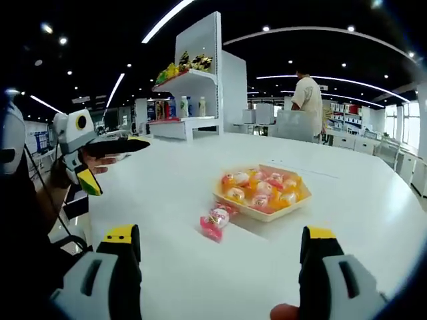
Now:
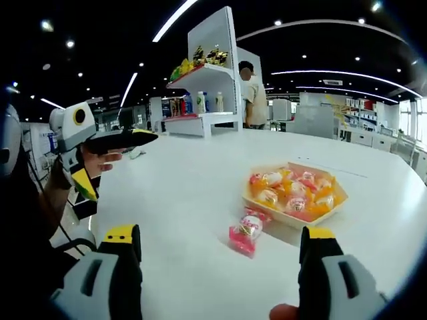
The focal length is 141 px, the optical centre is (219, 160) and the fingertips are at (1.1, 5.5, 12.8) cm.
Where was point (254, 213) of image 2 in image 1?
[222, 207]
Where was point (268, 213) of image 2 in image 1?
[235, 206]
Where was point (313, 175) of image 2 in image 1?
[281, 175]
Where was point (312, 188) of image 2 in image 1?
[279, 187]
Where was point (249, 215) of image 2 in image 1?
[218, 207]
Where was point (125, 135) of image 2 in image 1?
[121, 141]
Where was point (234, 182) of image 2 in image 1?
[208, 181]
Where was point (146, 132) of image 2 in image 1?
[139, 139]
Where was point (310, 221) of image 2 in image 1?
[270, 213]
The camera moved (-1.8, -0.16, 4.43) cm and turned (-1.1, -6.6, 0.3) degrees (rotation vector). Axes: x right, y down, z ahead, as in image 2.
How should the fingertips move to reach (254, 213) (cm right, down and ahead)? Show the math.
Match in image 1: (222, 207)
Lens distortion: too large to triangulate
Depth by eye ≈ 18.8 cm
Right of the camera ≈ 5.1 cm
Down from the camera ≈ 7.6 cm
Offset = (right, down, depth) − fingertips = (5.1, 7.6, 18.8) − (1.1, 5.5, 12.8) = (4.0, 2.1, 6.0) cm
Between the fingers? no
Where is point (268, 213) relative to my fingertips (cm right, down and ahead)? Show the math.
Match in image 1: (235, 206)
Lens distortion: too large to triangulate
Depth by eye ≈ 18.3 cm
Right of the camera ≈ 7.0 cm
Down from the camera ≈ 7.5 cm
Offset = (right, down, depth) − fingertips = (7.0, 7.5, 18.3) − (1.1, 5.5, 12.8) = (5.9, 2.0, 5.5) cm
Between the fingers? no
